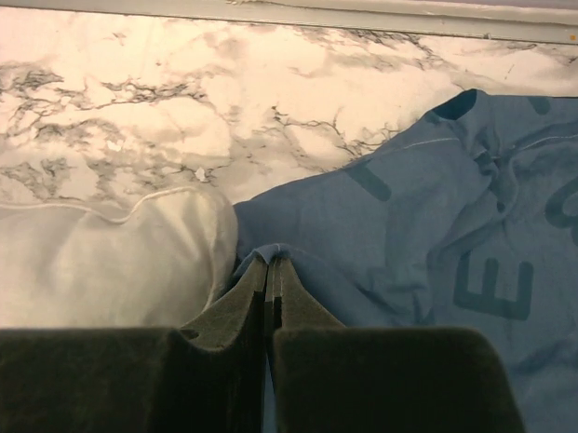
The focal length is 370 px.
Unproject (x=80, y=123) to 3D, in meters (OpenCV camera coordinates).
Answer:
(-0.190, -0.085, 0.331)

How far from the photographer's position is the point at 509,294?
257mm

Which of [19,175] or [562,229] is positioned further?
[19,175]

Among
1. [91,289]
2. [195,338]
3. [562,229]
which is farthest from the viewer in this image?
[562,229]

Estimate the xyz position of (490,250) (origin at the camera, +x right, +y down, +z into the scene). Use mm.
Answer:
(144, 24, 262)

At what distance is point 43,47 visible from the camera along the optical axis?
0.350 m

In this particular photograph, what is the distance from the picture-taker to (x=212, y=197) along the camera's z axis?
16.9cm

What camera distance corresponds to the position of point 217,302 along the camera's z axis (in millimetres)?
95

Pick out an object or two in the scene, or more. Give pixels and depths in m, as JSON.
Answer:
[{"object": "white pillow", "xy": [100, 263], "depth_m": 0.136}, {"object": "blue pillowcase", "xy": [406, 235], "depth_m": 0.223}]

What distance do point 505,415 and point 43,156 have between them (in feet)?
1.284

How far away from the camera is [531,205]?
263mm

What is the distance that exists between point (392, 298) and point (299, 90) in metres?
0.188

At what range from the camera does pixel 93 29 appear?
1.138 feet

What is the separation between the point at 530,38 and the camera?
0.982ft

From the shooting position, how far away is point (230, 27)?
1.082ft

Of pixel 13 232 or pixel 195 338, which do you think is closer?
pixel 195 338

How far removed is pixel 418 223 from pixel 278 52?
0.643 feet

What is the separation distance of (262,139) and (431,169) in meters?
0.141
